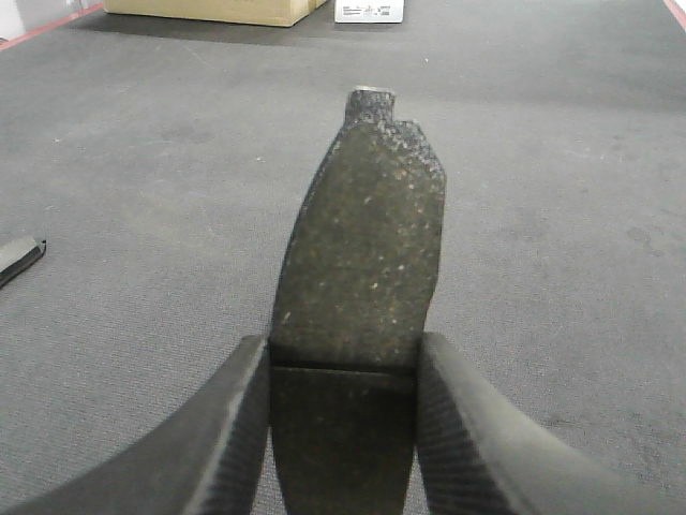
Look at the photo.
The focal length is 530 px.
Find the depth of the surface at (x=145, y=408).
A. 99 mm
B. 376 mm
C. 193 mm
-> B
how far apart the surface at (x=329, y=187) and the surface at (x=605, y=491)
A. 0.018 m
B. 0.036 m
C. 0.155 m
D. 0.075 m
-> D
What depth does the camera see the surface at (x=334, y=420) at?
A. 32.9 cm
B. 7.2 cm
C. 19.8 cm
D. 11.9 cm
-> D
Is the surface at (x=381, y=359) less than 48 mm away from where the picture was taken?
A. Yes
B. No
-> B
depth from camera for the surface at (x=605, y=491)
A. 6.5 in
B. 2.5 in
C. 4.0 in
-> B
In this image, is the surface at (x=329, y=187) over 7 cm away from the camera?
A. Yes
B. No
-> A
